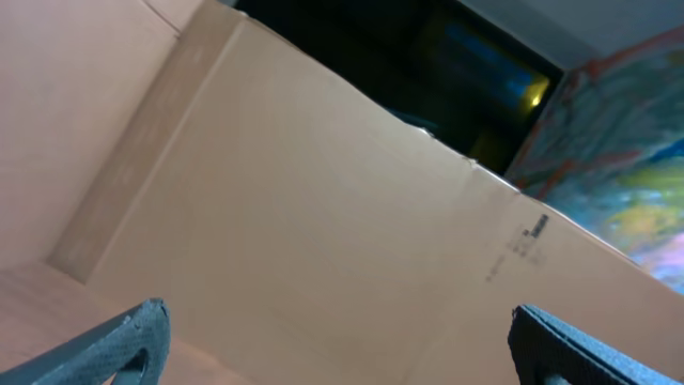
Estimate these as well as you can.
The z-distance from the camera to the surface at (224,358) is 864 mm.
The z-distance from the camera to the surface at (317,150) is 849 mm.
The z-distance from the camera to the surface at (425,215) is 876 mm.
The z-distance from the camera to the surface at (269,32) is 827 mm.
